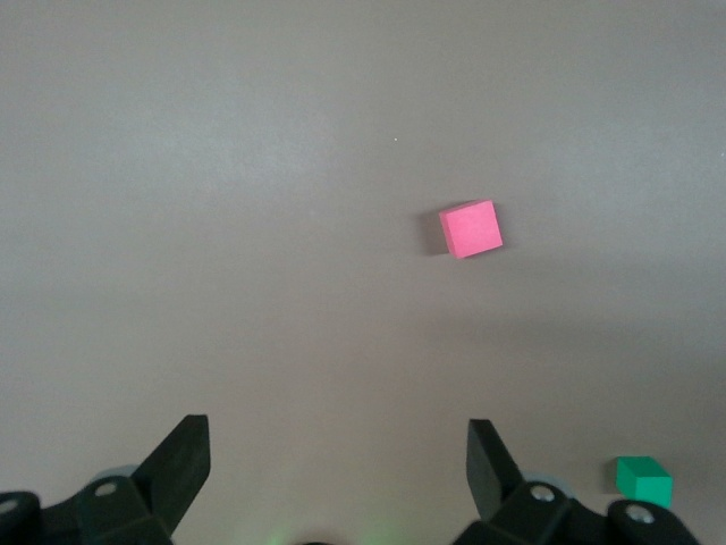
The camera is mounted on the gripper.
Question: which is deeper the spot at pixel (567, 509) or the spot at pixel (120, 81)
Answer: Of the spot at pixel (567, 509) and the spot at pixel (120, 81), the one with the larger depth is the spot at pixel (120, 81).

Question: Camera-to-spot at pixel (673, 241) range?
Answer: The depth at the spot at pixel (673, 241) is 0.601 m.

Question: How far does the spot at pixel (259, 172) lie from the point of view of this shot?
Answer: In this image, the depth of the spot at pixel (259, 172) is roughly 0.600 m.

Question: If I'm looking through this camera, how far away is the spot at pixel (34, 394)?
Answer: The z-distance from the camera to the spot at pixel (34, 394) is 0.666 m.

